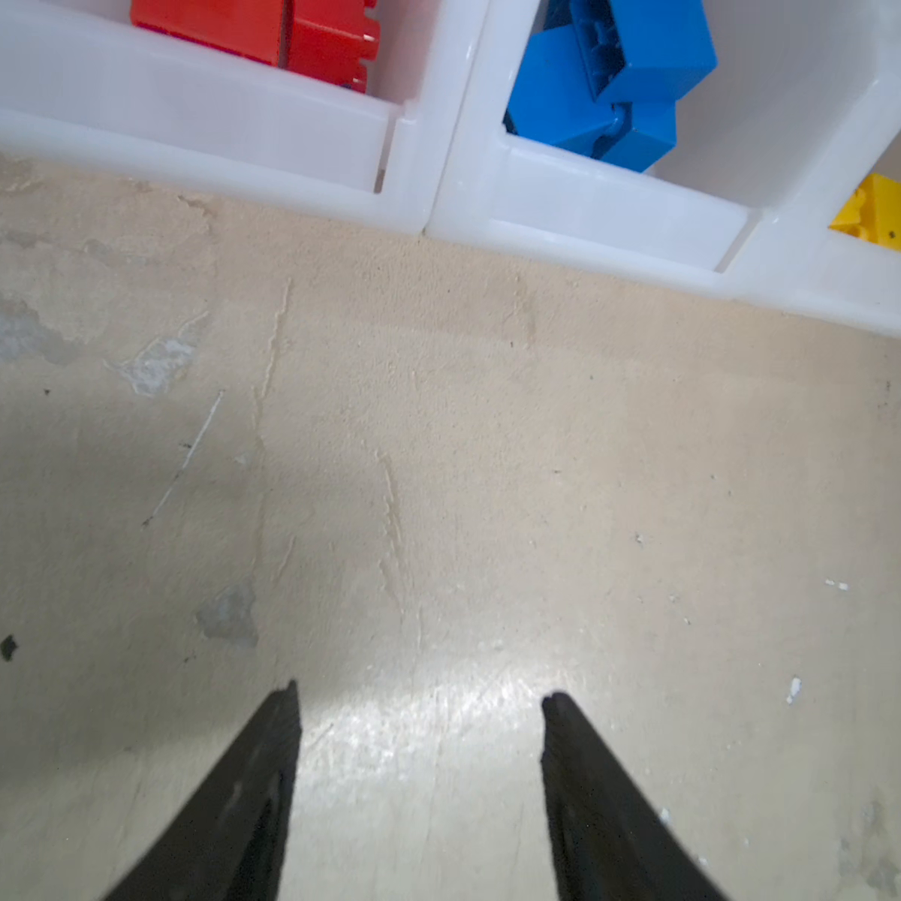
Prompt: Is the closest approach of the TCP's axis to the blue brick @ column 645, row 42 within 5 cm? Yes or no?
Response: no

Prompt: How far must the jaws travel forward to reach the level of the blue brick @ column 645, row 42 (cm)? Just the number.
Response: 12.1

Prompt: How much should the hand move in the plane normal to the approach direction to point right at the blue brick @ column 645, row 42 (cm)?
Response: right by 6.9 and up by 11.9

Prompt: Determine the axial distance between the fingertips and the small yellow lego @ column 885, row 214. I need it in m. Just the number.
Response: 0.161

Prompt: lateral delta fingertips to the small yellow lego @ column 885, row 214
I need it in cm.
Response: right by 19.5

